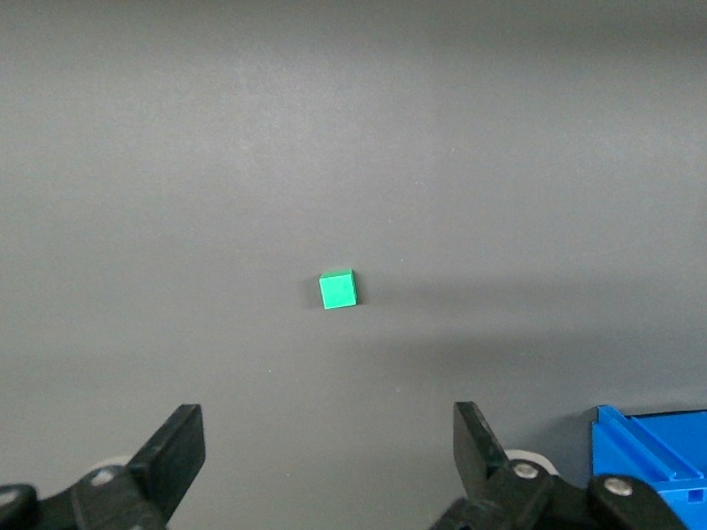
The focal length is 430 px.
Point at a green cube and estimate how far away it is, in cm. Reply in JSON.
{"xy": [337, 286], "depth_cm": 48.8}
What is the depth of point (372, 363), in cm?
52.3
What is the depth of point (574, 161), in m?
0.479
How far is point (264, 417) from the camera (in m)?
0.538
